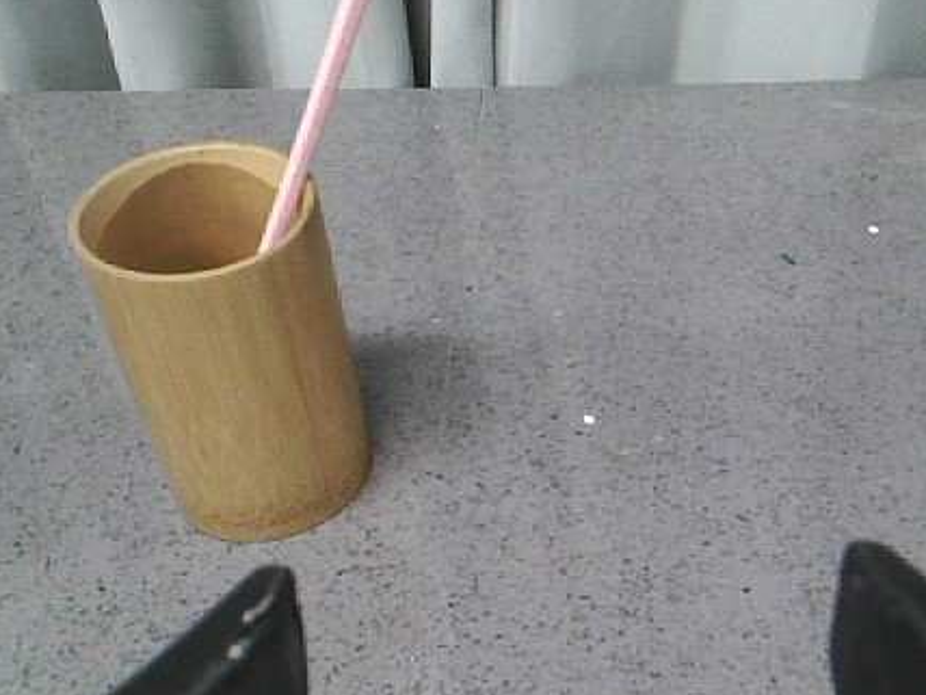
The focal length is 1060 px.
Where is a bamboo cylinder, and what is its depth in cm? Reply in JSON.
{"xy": [228, 336], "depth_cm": 33.9}
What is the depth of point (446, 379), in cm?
47.8
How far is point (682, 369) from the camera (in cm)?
48.2
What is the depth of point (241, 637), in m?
0.094
